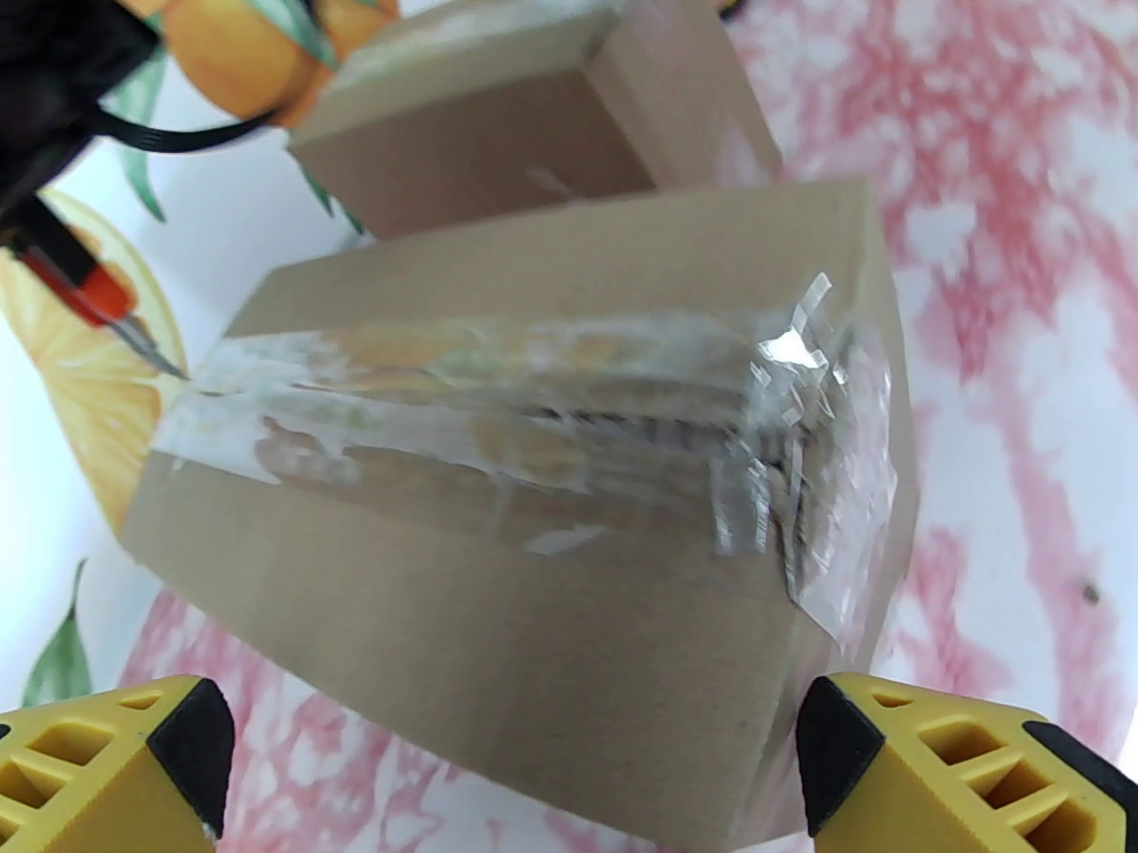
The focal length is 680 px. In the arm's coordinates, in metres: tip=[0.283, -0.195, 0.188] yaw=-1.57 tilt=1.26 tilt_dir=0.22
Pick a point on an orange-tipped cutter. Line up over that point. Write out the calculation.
Orange-tipped cutter: at (105, 297)
Where the gripper would land: (545, 726)
Offset right in the picture ≈ -0.119 m
Offset up in the picture ≈ 0.127 m
Picture right, in the arm's axes = (cos(yaw), sin(yaw)) = (cos(-1.57), sin(-1.57)) = (0.001, -1.000)
Picture up, in the arm's axes = (-sin(yaw), cos(yaw)) = (1.000, 0.001)
Move = offset right · picture right + offset up · picture up = -0.119 · (0.001, -1.000) + 0.127 · (1.000, 0.001) = (0.127, 0.119) m
Goal = tip + move = (0.283, -0.195) + (0.127, 0.119) = (0.410, -0.076) m
Length of the move = √(0.127² + 0.119²) = 0.174 m
Already lined up (within 0.02 m)? 0.174 ≥ 0.02, so no
